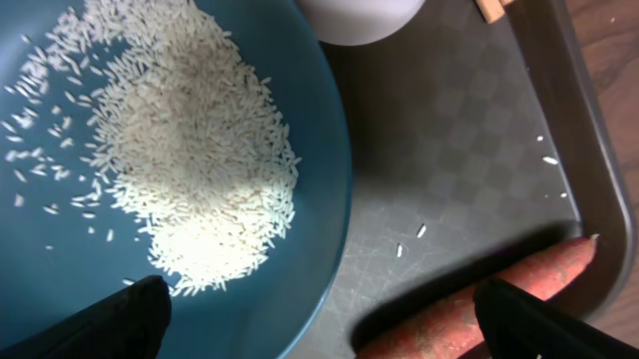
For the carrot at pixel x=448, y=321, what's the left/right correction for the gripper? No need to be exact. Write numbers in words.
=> Right two inches.
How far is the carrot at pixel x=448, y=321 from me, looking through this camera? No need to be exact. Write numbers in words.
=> Six inches.
